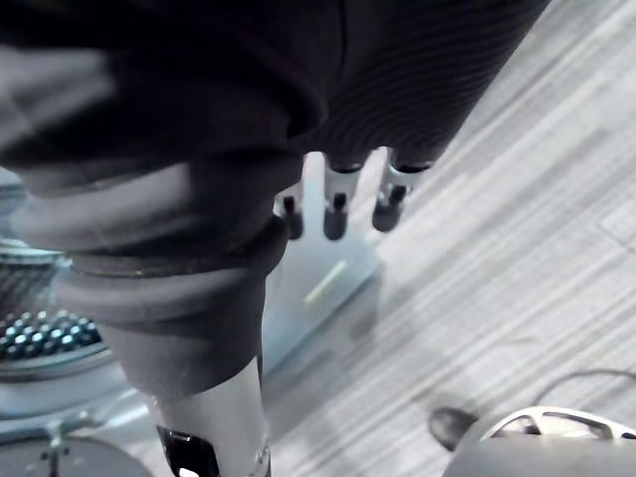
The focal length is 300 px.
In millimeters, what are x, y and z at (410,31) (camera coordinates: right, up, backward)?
(17, 39, -59)

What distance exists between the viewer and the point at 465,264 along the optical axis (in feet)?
1.85

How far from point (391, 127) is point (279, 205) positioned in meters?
0.07

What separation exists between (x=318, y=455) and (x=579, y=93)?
2.753 ft

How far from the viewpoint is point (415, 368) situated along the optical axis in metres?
0.56

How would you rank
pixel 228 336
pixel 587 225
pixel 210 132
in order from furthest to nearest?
pixel 587 225, pixel 228 336, pixel 210 132

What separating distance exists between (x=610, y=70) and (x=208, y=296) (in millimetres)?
783

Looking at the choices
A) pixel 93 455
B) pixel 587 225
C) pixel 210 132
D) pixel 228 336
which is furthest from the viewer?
pixel 587 225

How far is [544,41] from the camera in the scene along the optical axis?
60.1cm

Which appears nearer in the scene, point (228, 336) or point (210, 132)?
point (210, 132)

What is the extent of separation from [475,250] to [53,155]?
61.5cm

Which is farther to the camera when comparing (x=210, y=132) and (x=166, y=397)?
(x=166, y=397)

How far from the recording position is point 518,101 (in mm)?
597

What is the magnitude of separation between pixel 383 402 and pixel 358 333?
133 mm

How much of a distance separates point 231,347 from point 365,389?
593 mm

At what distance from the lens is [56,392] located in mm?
394

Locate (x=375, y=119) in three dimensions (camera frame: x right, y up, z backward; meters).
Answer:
(0.015, 0.031, -0.081)

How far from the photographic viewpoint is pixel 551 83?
579 millimetres

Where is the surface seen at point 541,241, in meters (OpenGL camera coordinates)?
(0.380, -0.007, -0.525)

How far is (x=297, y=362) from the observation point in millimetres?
658

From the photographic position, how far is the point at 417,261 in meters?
0.60

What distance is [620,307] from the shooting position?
18.15 inches

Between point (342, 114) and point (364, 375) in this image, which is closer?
point (342, 114)
